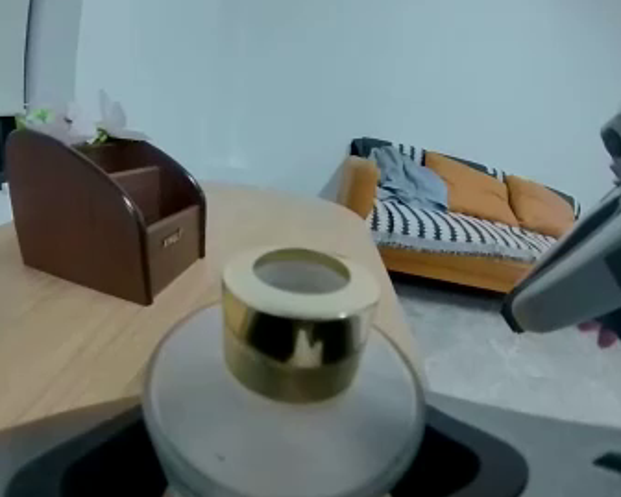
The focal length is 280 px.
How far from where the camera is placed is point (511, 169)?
5.137 ft

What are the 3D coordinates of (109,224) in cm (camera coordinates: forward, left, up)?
(16.3, 13.7, 1.8)

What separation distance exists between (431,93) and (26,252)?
1799mm

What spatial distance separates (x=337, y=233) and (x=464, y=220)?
0.97 meters

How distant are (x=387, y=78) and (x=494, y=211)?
89.1 centimetres

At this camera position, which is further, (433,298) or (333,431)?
(433,298)

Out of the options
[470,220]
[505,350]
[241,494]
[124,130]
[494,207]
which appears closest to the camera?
[241,494]

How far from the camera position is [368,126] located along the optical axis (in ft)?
4.93

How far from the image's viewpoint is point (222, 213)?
1.324ft

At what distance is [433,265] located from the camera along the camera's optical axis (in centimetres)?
105.5

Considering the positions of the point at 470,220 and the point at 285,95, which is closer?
the point at 470,220

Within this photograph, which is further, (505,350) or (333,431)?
(505,350)

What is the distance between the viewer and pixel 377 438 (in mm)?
71

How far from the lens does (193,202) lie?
248 millimetres

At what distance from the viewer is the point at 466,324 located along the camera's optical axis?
1104mm

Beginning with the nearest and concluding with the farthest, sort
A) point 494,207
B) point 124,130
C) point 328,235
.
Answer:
point 124,130
point 328,235
point 494,207

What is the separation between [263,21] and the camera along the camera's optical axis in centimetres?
127.0

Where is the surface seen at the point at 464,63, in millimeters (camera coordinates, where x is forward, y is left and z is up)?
(1367, -901, 1050)

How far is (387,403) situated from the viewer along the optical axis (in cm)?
7.9

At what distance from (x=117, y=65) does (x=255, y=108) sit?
2.887ft

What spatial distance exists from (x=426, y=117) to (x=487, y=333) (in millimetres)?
1167

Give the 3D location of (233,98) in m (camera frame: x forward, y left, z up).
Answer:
(1.423, 0.410, 0.845)

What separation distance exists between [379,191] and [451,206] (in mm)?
356
